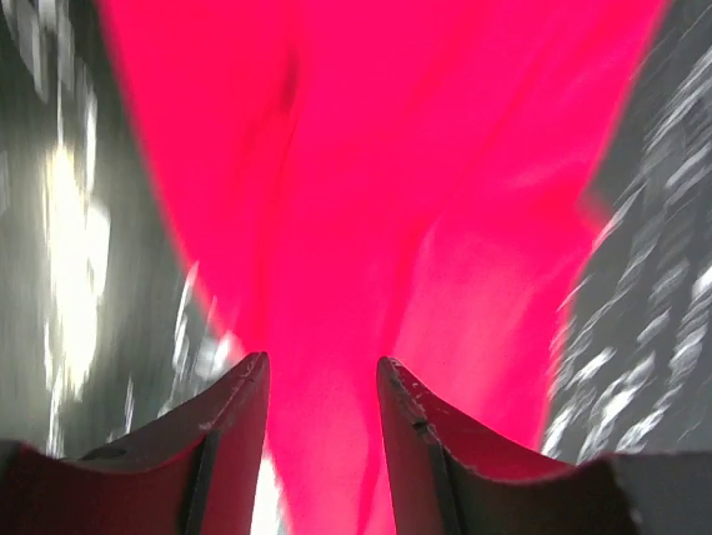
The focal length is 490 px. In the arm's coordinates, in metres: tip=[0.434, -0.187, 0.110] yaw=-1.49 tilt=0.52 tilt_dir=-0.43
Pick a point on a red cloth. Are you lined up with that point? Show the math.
Red cloth: at (372, 165)
Spot straight below the gripper: (272, 268)
Error right in the image ≈ 0.045 m
Error up in the image ≈ 0.048 m
Image right, in the arm's axes = (cos(yaw), sin(yaw)) = (cos(-1.49), sin(-1.49)) = (0.081, -0.997)
Image up, in the arm's axes = (-sin(yaw), cos(yaw)) = (0.997, 0.081)
Move = error right × image right + error up × image up = 0.045 × (0.081, -0.997) + 0.048 × (0.997, 0.081) = (0.052, -0.041) m
New position = tip + move = (0.434, -0.187) + (0.052, -0.041) = (0.486, -0.228) m
Distance to move = √(0.052² + (-0.041)²) = 0.066 m
Lined up (within 0.02 m)? 0.066 ≥ 0.02, so no
